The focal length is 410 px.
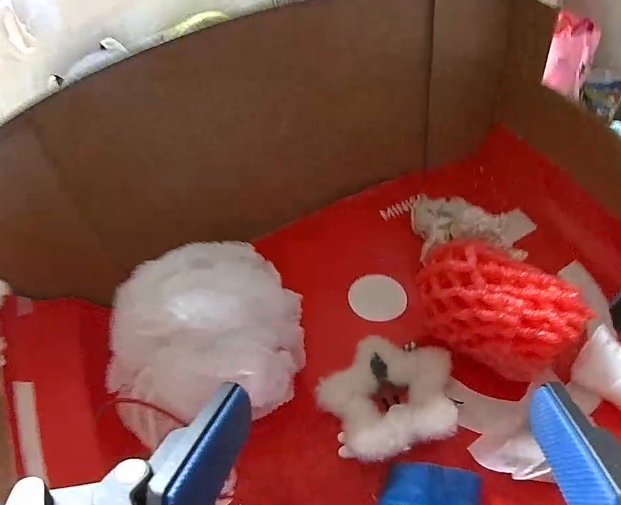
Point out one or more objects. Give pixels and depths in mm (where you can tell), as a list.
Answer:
- cardboard box (256,148): 216 mm
- white mesh pouf (203,328)
- white fluffy star scrunchie (393,402): 173 mm

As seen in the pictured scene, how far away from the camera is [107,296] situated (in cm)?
23.4

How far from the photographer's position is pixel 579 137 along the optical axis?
0.212 metres

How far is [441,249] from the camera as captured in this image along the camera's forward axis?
0.571 ft

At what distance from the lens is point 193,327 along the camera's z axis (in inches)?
5.65

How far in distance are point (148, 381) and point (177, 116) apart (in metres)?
0.119

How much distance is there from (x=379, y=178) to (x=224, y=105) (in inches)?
4.91

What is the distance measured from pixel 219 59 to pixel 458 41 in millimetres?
142

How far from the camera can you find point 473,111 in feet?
0.860

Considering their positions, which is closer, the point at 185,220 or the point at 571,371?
the point at 571,371

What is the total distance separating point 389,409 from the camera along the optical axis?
0.558 ft

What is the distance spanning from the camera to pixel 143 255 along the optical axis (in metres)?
0.228

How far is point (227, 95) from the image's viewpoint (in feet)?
0.615

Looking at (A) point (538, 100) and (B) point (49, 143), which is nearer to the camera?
(B) point (49, 143)

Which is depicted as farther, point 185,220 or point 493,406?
point 185,220

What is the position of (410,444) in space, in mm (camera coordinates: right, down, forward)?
(38, 78, 149)

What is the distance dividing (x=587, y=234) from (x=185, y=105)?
25.0 centimetres

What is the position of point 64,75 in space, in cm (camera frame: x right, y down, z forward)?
(-95.7, -65.9, 123.9)
